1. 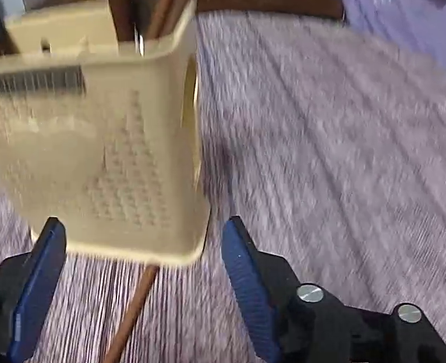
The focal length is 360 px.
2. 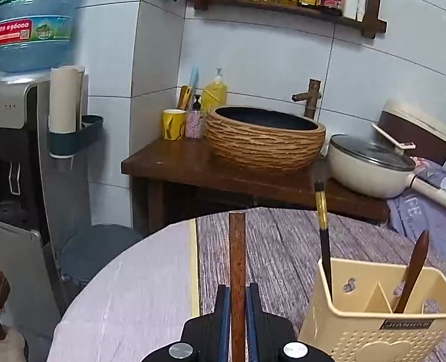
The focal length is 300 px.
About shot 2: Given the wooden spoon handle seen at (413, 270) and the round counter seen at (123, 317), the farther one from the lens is the round counter.
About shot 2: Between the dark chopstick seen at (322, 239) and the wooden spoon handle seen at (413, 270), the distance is 0.10 meters.
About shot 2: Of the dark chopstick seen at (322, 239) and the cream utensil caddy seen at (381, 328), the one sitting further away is the dark chopstick.
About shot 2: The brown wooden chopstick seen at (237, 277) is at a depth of 0.11 meters.
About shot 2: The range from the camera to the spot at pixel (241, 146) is 0.83 meters.
